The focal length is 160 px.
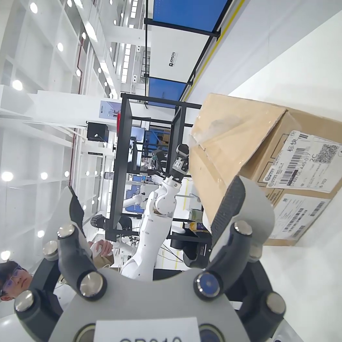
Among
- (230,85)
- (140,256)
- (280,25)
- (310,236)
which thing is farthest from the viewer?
(230,85)

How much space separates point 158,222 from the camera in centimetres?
56.5

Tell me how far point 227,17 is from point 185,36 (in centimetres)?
64.0

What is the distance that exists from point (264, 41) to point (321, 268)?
1.83 m

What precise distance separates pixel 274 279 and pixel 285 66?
50.4 cm

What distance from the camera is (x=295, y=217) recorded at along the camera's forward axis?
0.927 ft

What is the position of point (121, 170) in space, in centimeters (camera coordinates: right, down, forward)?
(-31.2, 0.9, 95.0)

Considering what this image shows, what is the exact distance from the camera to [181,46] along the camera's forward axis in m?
2.62

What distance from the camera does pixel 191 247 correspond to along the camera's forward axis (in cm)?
141.4

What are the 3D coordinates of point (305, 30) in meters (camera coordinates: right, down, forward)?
(0.882, -0.917, 0.988)

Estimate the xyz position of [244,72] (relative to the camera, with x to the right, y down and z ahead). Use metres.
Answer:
(0.766, -1.014, 1.674)

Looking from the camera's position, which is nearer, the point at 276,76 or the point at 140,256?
the point at 276,76

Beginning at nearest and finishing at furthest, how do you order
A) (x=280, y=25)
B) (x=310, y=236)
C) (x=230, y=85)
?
(x=310, y=236) → (x=280, y=25) → (x=230, y=85)

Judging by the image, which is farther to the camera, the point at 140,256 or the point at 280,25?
the point at 280,25

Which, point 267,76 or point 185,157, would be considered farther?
point 185,157

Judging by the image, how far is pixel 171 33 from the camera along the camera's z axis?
94.64 inches

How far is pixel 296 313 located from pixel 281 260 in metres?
0.10

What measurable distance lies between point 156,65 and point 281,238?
11.268 ft

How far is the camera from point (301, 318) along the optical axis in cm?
27.9

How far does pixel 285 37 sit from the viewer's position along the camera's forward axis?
3.810 feet

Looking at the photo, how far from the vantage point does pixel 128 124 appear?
41.39 inches

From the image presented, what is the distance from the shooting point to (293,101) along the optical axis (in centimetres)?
36.6

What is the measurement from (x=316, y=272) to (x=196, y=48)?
3275 mm
